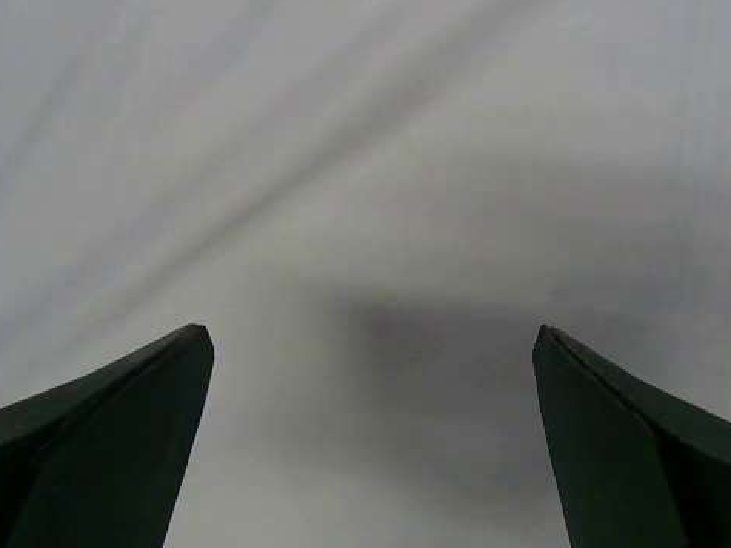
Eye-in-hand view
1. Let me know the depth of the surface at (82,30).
It's about 0.230 m away.
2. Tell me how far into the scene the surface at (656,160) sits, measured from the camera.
About 0.183 m.
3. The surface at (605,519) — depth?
It's about 0.099 m away.
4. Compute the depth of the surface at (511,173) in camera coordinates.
The depth is 0.197 m.
